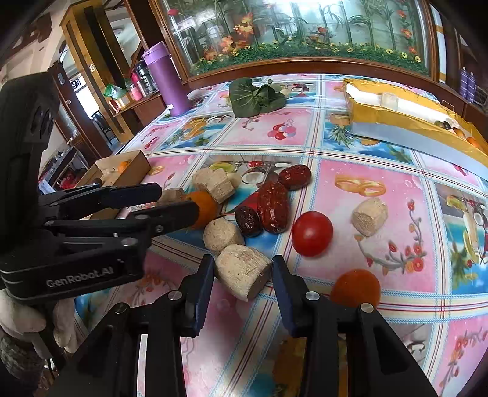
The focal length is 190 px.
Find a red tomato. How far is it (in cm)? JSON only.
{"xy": [312, 234], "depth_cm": 11.5}
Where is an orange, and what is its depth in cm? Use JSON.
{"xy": [206, 208], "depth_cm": 15.8}
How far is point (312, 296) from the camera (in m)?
0.073
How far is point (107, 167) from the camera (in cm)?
33.6
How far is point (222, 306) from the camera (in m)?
0.122
